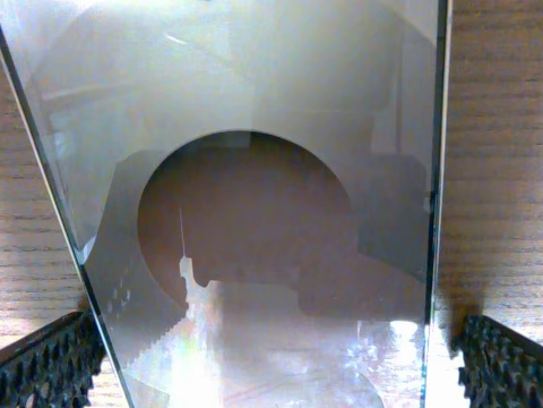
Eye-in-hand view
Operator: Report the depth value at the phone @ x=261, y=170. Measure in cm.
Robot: 7.2 cm
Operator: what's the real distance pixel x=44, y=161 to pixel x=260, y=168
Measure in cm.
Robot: 4.2 cm
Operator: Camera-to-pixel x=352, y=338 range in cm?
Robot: 8.5 cm
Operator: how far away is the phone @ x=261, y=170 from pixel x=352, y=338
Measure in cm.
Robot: 4.5 cm
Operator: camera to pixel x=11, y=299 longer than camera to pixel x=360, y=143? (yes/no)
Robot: Yes
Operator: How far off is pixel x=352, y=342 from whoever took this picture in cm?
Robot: 8.6 cm
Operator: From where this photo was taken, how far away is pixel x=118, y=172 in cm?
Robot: 7.3 cm
